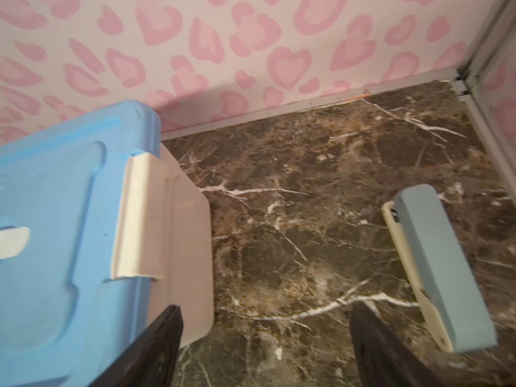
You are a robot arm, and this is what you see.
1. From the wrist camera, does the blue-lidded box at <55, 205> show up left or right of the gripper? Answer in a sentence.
With respect to the fingers, the blue-lidded box at <55, 205> is located on the left.
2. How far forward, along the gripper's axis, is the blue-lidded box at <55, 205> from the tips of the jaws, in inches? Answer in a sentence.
Projected onto the approach axis, the distance from the fingertips to the blue-lidded box at <55, 205> comes to 4.2 inches.
